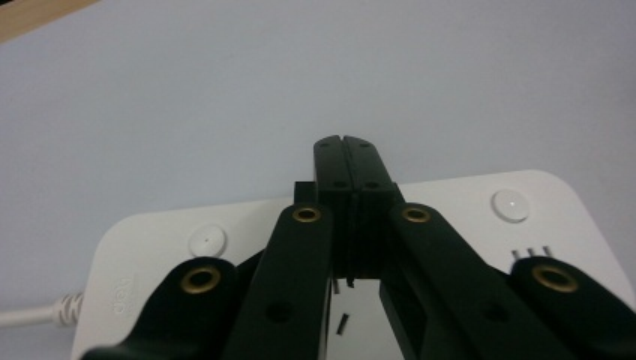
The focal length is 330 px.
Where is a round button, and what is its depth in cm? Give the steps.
Position in the image: (510, 206)
Endpoints: (492, 206), (528, 206)
Span in pixels = 528 - 492 = 36 px
True span: about 1.5 cm
Distance = focal length * true span / span in pixels = 330 * 1.5 / 36 = 13.8 cm
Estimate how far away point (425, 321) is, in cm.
6.4
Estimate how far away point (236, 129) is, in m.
0.20
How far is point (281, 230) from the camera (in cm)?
7.0
